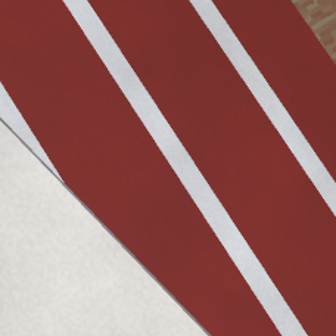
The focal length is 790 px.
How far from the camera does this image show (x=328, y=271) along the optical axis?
0.264 m

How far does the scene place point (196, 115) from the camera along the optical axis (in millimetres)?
258

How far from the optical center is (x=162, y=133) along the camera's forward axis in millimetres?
250

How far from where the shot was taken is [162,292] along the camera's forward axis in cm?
14.4
